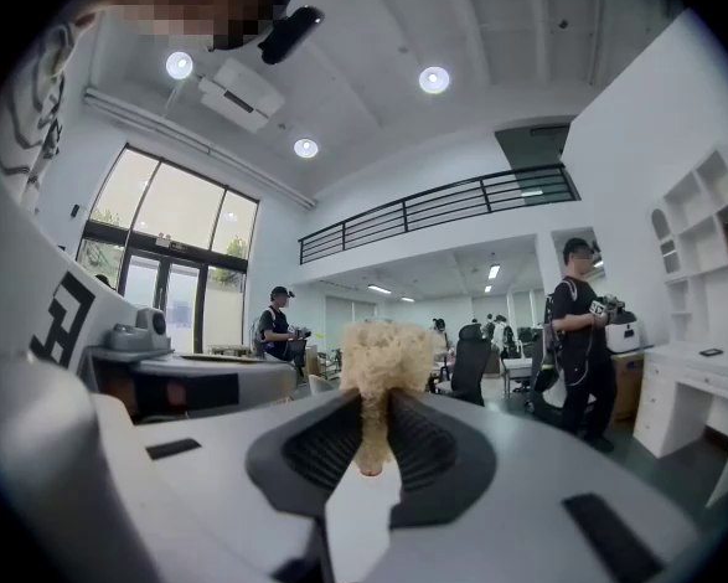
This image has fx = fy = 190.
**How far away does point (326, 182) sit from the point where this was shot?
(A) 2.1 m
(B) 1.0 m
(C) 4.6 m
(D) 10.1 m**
C

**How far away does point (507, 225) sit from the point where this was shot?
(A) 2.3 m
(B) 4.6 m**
A

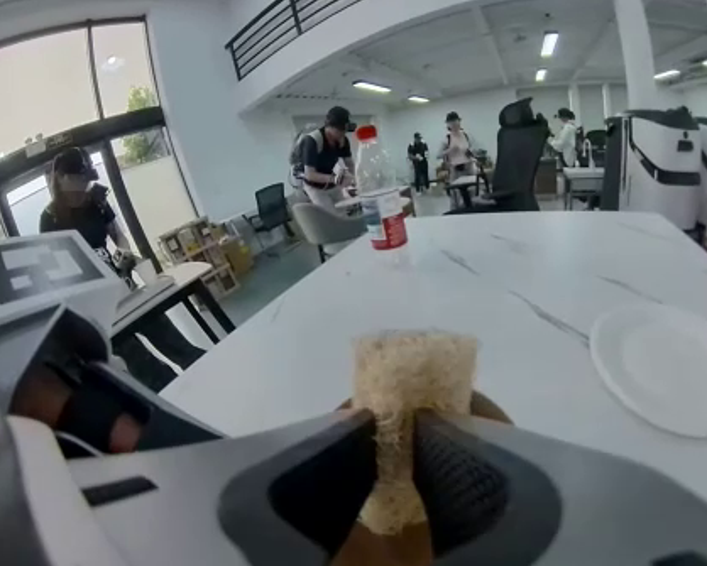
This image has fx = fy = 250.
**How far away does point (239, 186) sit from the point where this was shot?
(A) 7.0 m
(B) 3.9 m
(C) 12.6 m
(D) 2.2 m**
B

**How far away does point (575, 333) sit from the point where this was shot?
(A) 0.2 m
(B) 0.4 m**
A

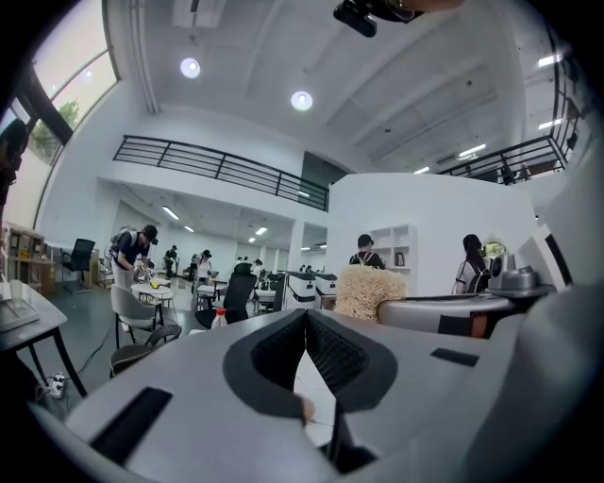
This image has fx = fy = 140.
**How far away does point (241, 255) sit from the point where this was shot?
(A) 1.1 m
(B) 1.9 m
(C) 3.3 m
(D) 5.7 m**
D

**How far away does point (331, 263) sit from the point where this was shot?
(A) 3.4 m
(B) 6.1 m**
A

